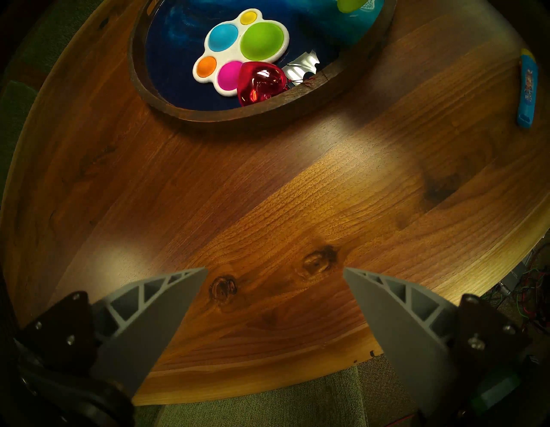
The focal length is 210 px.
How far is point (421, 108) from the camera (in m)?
0.221
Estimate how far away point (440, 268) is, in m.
0.221
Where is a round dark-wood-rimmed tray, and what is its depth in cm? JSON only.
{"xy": [340, 73], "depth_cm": 20.0}
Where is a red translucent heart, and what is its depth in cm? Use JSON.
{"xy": [262, 80], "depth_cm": 23.1}
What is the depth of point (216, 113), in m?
0.239
